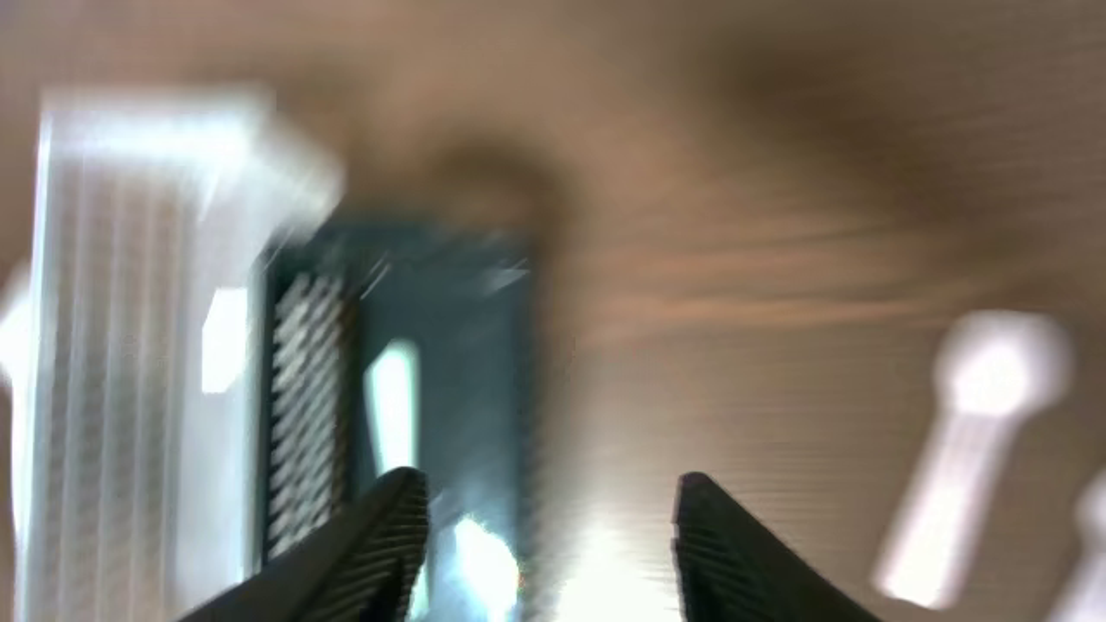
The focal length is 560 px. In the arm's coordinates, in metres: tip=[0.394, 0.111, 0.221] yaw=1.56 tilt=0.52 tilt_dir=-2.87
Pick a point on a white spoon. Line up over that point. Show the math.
White spoon: at (999, 374)
Where the gripper would land: (611, 395)
Offset right in the picture ≈ 0.205 m
Offset up in the picture ≈ 0.015 m
Picture right, in the arm's axes = (cos(yaw), sin(yaw)) = (cos(1.56), sin(1.56)) = (0.011, 1.000)
Picture up, in the arm's axes = (-sin(yaw), cos(yaw)) = (-1.000, 0.011)
Move = offset right · picture right + offset up · picture up = 0.205 · (0.011, 1.000) + 0.015 · (-1.000, 0.011) = (-0.013, 0.205) m
Target = tip + move = (0.394, 0.111) + (-0.013, 0.205) = (0.381, 0.316) m
Length of the move = √((-0.013)² + 0.205²) = 0.205 m
Lined up before the move (within 0.02 m)? 0.205 ≥ 0.02, so no
